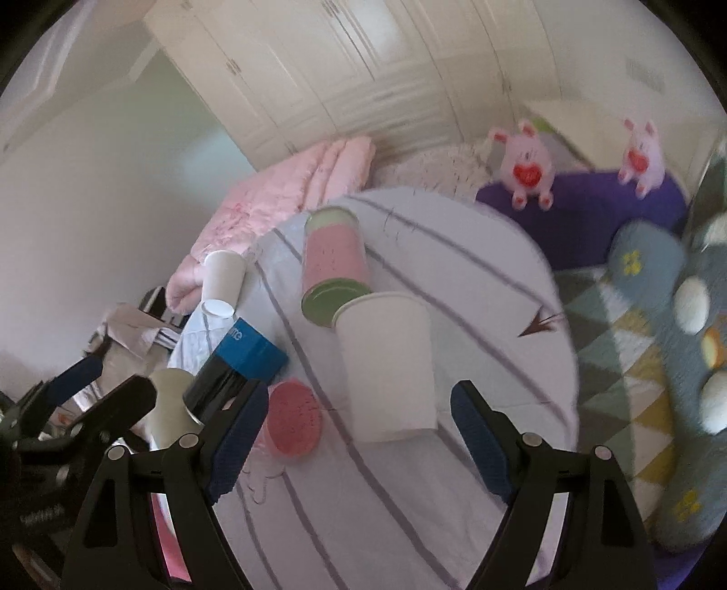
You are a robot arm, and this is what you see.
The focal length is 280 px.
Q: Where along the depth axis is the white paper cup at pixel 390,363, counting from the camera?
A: 16.4 centimetres
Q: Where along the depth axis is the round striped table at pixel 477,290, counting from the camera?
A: 22.6 centimetres
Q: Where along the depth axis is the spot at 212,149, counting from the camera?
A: 236.8 centimetres
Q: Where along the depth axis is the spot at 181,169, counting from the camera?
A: 211.5 centimetres
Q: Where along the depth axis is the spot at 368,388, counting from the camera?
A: 16.4 centimetres
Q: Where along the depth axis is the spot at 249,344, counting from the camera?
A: 24.2 centimetres
